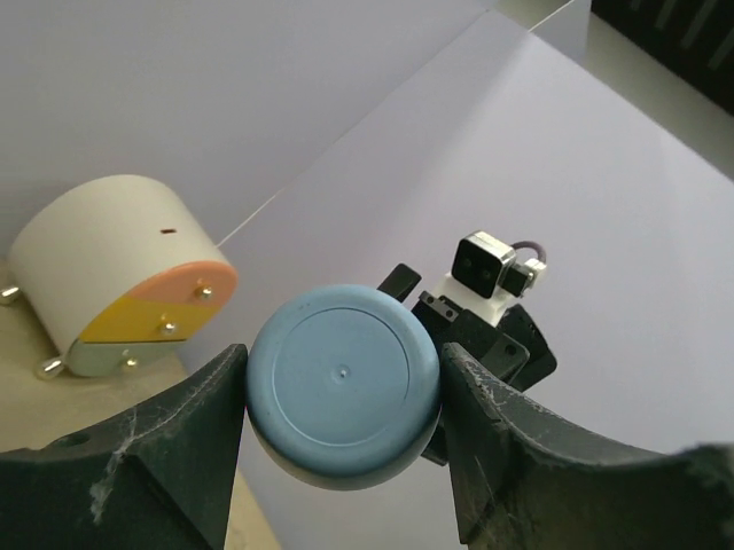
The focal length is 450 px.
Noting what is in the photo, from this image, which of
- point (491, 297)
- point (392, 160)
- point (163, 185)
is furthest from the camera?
point (392, 160)

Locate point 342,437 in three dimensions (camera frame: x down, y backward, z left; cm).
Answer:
(4.1, -11.5, 0.8)

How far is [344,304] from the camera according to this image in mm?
131

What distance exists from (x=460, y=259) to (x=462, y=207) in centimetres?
45.9

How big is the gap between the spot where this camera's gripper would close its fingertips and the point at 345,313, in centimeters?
2.4

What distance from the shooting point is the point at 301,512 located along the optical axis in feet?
2.52

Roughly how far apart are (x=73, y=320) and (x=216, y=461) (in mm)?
529

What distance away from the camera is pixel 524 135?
0.80m

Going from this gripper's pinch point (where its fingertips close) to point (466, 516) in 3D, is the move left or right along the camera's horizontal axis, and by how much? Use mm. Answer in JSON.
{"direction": "right", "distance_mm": 32}

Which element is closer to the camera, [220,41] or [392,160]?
[220,41]

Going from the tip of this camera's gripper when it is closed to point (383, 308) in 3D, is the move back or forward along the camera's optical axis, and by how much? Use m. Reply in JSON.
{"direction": "back", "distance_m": 0.018}

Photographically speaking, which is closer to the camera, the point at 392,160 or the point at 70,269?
the point at 70,269

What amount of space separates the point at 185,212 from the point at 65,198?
14.8 cm

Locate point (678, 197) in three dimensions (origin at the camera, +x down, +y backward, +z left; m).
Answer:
(-0.127, -0.691, -0.479)

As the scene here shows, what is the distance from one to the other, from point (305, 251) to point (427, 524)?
20.77 inches

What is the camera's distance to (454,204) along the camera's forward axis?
31.80 inches

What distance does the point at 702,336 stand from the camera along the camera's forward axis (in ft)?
2.10

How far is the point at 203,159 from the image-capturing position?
74.5 cm

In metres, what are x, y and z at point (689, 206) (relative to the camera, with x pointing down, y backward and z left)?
(-0.112, -0.683, -0.491)

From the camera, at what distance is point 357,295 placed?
133 millimetres

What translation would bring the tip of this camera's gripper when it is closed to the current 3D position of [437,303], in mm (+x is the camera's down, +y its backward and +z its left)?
(-5, -216, -61)

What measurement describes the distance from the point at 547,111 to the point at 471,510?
2.718 ft

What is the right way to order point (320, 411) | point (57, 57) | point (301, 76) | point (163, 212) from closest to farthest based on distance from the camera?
1. point (320, 411)
2. point (57, 57)
3. point (163, 212)
4. point (301, 76)

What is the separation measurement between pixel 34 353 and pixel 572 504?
2.332ft

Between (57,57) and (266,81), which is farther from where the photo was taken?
(266,81)

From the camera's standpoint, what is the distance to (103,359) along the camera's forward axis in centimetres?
59.1

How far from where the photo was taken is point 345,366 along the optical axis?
0.12m
